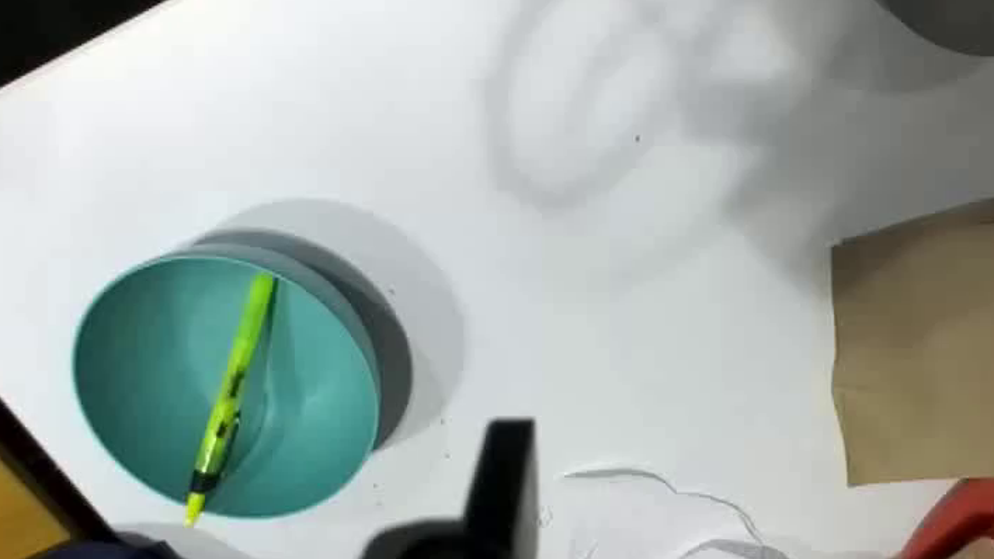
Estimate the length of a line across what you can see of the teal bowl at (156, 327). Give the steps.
Physical size ≈ 17.2 cm
Edge pixels: (75, 379), (378, 379)
Apparent size = 378 − 75 = 303 px
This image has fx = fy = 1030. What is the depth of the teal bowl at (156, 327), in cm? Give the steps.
Distance from the camera = focal length × physical size ÷ apparent size = 1030 × 17.2 ÷ 303 = 58.5 cm
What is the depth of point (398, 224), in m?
0.607
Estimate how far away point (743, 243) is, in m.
0.618
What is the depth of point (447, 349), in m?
0.646
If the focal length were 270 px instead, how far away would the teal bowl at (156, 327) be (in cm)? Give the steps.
Distance from the camera = focal length × physical size ÷ apparent size = 270 × 17.2 ÷ 303 = 15.3 cm
